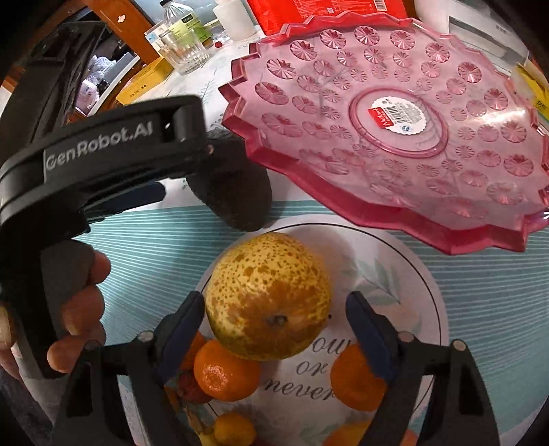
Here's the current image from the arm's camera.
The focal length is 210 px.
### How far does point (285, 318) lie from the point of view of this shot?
About 0.088 meters.

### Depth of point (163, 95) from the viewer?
About 0.308 meters.

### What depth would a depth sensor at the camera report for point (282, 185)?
About 0.162 meters.

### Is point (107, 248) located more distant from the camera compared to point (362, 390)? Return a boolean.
True

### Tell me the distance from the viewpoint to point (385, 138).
About 0.143 meters.

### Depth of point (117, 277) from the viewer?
About 0.203 meters.

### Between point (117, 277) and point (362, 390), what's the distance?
About 0.272 meters.

